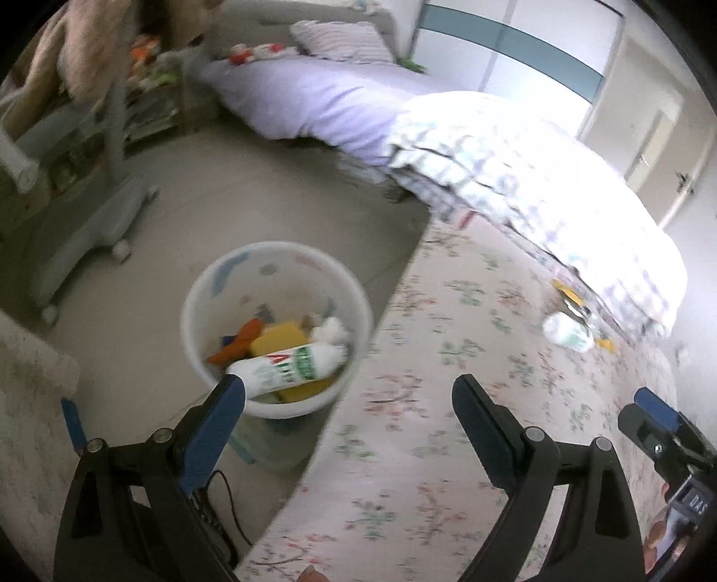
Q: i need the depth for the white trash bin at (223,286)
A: 0.291 meters
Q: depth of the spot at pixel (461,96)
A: 0.412 meters
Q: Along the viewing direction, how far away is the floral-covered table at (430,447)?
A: 0.197 meters
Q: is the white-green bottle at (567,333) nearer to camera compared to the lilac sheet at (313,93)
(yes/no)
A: Yes
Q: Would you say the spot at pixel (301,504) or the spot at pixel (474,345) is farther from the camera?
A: The spot at pixel (474,345)
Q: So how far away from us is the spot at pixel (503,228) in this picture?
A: 0.392 meters
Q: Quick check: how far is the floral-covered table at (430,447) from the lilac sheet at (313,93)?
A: 0.873 meters
